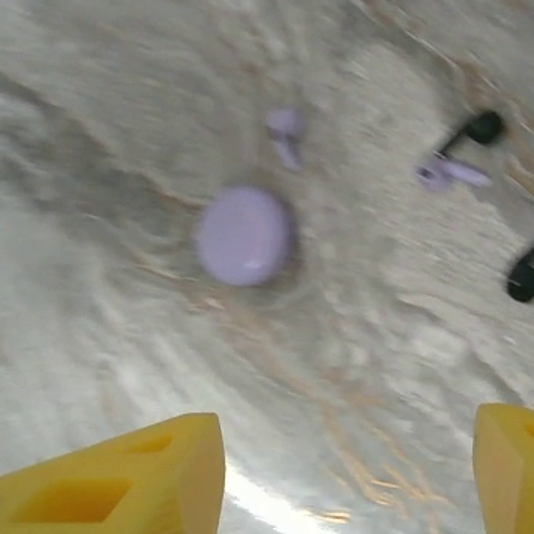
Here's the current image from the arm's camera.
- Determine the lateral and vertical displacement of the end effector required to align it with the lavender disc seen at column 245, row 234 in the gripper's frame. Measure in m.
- Left by 0.048 m and down by 0.060 m.
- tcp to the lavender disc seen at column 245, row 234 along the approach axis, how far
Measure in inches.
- 7.1 in.
